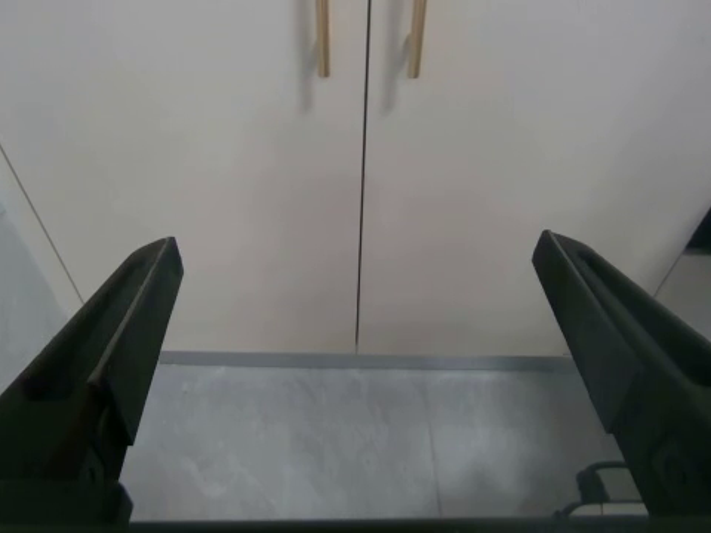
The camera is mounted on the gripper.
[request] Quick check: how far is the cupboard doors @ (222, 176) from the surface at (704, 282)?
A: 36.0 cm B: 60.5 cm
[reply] B: 60.5 cm
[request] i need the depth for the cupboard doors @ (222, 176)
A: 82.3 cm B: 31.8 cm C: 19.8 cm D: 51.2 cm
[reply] D: 51.2 cm
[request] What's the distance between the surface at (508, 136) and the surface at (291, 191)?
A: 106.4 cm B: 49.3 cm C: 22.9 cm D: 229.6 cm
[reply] C: 22.9 cm
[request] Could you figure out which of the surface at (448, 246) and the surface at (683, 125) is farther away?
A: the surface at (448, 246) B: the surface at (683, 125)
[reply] A: the surface at (448, 246)
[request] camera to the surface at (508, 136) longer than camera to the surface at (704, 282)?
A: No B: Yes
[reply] A: No
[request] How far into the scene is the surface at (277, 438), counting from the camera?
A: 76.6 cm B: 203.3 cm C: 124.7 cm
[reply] A: 76.6 cm
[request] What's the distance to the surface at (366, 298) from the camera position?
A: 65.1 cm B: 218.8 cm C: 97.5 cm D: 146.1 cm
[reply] A: 65.1 cm
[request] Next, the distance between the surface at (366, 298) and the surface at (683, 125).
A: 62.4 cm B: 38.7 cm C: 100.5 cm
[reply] B: 38.7 cm
